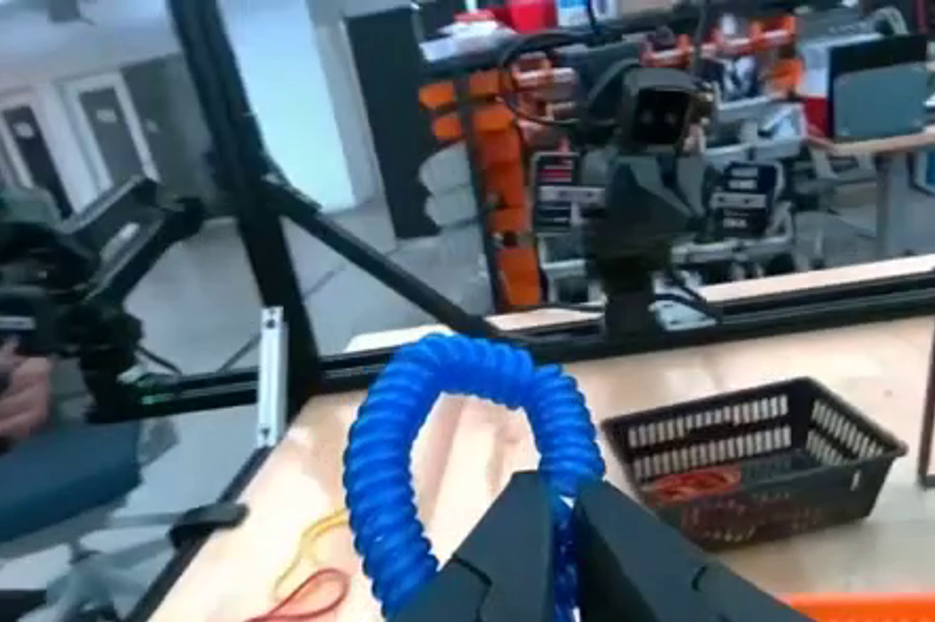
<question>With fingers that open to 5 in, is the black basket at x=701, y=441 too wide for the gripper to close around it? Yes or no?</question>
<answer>yes</answer>
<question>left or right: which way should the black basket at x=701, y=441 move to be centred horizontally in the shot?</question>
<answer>left</answer>
